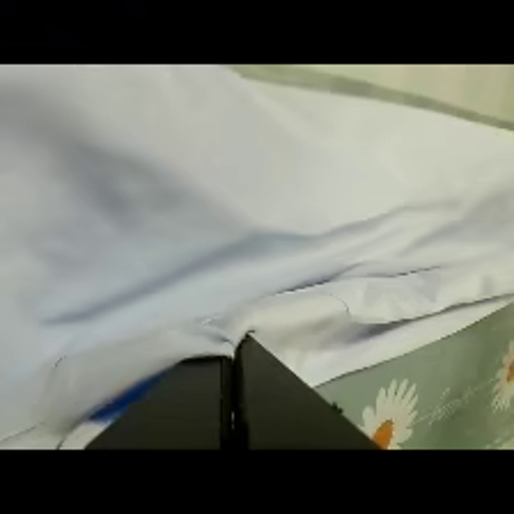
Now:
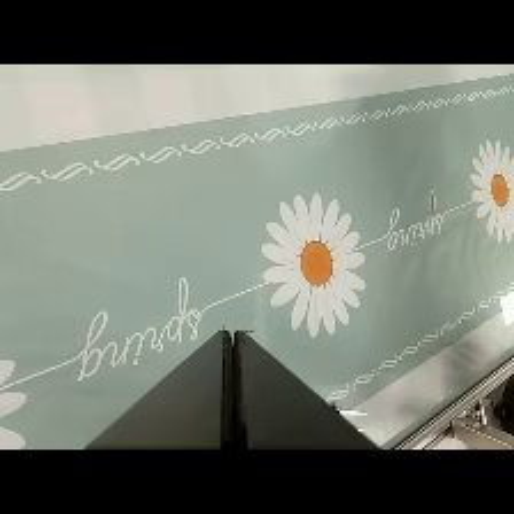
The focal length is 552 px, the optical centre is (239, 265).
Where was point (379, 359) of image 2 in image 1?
out of view
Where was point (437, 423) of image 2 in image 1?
out of view
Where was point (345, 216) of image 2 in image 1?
[415, 397]
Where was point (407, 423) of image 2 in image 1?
out of view
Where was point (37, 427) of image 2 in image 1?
out of view
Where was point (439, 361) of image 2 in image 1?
out of view
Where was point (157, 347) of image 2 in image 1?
out of view
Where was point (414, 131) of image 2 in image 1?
[486, 320]
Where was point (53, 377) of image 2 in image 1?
out of view
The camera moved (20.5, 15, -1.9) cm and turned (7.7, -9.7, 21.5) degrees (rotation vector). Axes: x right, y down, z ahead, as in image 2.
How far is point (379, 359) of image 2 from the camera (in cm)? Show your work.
Match in image 1: out of view, so can't triangulate
Estimated depth ≈ 50.5 cm
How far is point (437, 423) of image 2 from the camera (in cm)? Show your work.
Match in image 1: out of view, so can't triangulate
Estimated depth ≈ 53.6 cm
